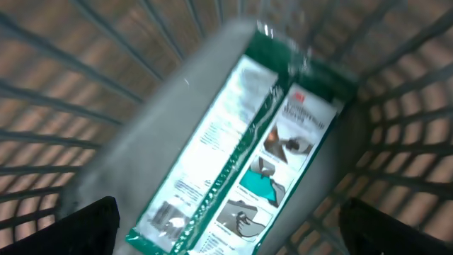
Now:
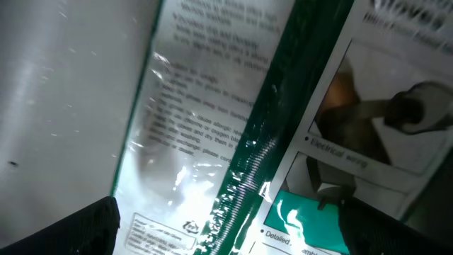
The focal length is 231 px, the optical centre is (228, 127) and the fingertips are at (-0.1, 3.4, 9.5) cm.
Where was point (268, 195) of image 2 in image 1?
[242, 171]
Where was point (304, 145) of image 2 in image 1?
[259, 152]
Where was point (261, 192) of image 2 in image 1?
[240, 169]
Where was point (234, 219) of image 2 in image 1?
[227, 181]
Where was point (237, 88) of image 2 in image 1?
[238, 128]
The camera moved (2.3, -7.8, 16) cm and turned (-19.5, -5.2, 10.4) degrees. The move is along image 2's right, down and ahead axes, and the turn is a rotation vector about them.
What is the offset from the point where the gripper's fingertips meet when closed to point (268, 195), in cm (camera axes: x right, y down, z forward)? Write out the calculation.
In image 1: (242, 171)
Lens distortion: small
Corrected for the turn = (242, 171) rotated by (19.5, 5.2, -10.4) degrees = (264, 87)
Disparity in y = 87 - 195 = -108 px
Pixels from centre = 87 - 127 = -40 px
Depth = (focal length * move down - pixels from centre * move ahead) / disparity = (231 * (-7.8) - (-40) * 16) / (-108) = (-1801.8 - (-640)) / (-108) = -1161.8 / (-108) = 10.8 cm
Right of the camera = (x - centre x) * depth / focal length = (268 - 228) * 10.8 / 231 = 1.9 cm
Down from the camera = (y - centre y) * depth / focal length = (195 - 127) * 10.8 / 231 = 3.2 cm
Offset = (right, down, depth) - fingertips = (1.9, 3.2, 10.8) - (-0.1, 3.4, 9.5) = (2.0, -0.2, 1.3) cm
Would closing now pinch that exact spot? maybe
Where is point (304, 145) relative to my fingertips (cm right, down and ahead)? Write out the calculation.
In image 1: (259, 152)
Lens distortion: small
Corrected for the turn = (259, 152) rotated by (19.5, 5.2, -10.4) degrees = (279, 64)
Disparity in y = 64 - 145 = -81 px
Pixels from centre = 64 - 127 = -63 px
Depth = (focal length * move down - pixels from centre * move ahead) / disparity = (231 * (-7.8) - (-63) * 16) / (-81) = (-1801.8 - (-1008)) / (-81) = -793.8 / (-81) = 9.8 cm
Right of the camera = (x - centre x) * depth / focal length = (304 - 228) * 9.8 / 231 = 3.2 cm
Down from the camera = (y - centre y) * depth / focal length = (145 - 127) * 9.8 / 231 = 0.8 cm
Offset = (right, down, depth) - fingertips = (3.2, 0.8, 9.8) - (-0.1, 3.4, 9.5) = (3.3, -2.6, 0.3) cm
Would closing now pinch that exact spot? no
